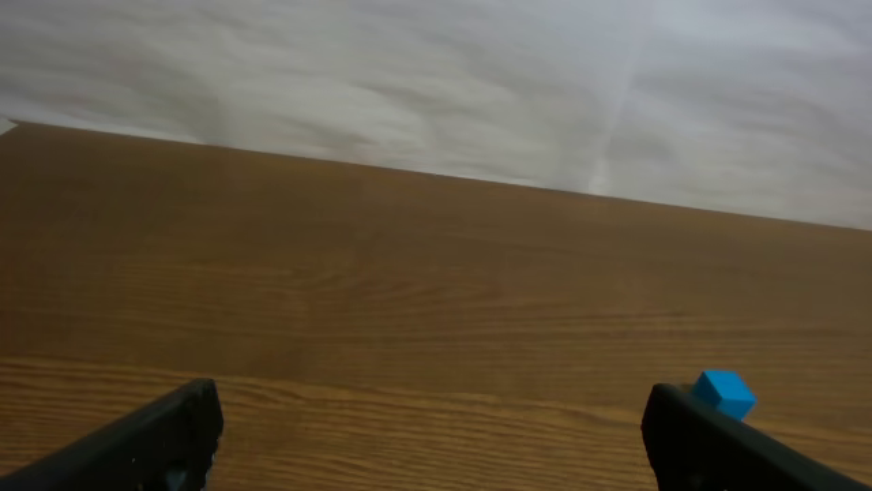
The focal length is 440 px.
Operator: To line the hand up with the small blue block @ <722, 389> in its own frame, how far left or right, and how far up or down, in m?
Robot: To line the gripper up with the small blue block @ <722, 389> in its own frame, it should move 0.200 meters right and 0.156 meters down.
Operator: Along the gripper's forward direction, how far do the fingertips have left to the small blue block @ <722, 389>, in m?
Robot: That'd be 0.176 meters.
